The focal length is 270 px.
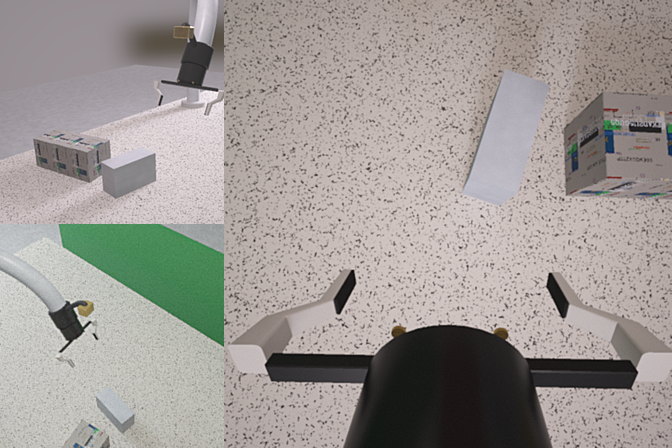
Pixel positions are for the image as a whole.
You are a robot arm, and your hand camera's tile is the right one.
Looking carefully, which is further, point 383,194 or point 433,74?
point 433,74

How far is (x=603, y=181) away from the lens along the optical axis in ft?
0.811

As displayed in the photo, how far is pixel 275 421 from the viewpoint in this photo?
0.266 meters

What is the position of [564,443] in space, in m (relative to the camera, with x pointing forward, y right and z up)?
(0.281, 0.123, -0.231)

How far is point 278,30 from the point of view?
31.3 centimetres

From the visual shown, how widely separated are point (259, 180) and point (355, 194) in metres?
0.104

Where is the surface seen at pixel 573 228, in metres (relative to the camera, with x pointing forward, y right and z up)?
(0.308, 0.144, -0.005)

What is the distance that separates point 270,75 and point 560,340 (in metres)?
0.443

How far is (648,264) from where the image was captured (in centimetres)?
30.8

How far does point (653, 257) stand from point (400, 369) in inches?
13.61

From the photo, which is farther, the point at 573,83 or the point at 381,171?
the point at 573,83

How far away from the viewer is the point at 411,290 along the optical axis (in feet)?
0.946

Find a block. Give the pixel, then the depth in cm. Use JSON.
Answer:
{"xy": [506, 138], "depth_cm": 24.5}

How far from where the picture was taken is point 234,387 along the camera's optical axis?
26.7 centimetres

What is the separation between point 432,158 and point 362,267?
5.66 inches

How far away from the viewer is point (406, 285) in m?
0.289

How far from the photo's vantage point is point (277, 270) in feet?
0.926

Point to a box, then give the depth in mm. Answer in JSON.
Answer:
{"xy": [621, 147], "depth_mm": 241}
